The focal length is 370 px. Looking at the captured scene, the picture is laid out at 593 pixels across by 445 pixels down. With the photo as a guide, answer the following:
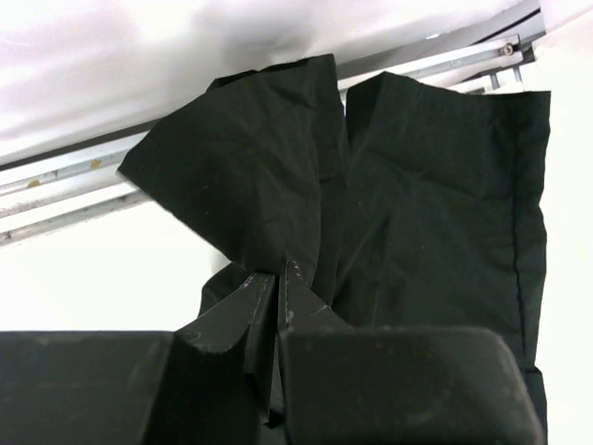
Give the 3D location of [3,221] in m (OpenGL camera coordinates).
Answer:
(-0.212, 0.001, -0.264)

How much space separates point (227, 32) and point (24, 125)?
6.40 inches

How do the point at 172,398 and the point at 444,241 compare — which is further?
the point at 444,241

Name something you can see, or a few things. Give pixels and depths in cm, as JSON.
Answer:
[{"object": "trousers", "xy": [427, 203], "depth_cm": 31.9}, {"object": "metal track", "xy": [63, 181], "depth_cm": 29.7}]

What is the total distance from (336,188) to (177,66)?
0.157m

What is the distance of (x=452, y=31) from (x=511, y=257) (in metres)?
0.236

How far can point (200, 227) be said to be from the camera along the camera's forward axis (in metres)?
0.161

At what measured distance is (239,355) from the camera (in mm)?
62

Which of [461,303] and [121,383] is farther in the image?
[461,303]

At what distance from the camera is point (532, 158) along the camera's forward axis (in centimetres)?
31.6

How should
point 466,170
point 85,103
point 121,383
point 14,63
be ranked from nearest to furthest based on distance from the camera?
point 121,383, point 14,63, point 85,103, point 466,170

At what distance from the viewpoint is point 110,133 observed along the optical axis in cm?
31.4

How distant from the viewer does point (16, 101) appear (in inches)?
9.58

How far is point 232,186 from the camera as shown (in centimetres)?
17.0

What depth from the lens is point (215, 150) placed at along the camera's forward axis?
175 mm

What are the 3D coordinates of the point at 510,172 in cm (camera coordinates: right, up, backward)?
(19.5, 4.5, -33.1)

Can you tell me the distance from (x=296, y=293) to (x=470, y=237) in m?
0.273

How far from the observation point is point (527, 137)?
1.036ft
